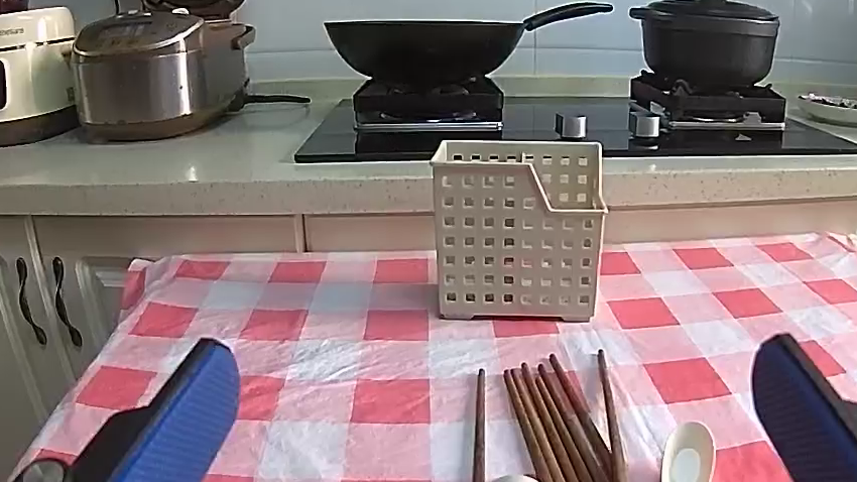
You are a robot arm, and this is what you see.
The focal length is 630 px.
> An arrow drawn on the photo from the rice cooker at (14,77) to the wok points which way horizontally, right or left?
right
> If every pixel's x is replaced by image width minus x, does the wok then sit to the right or left of the rice cooker?
left
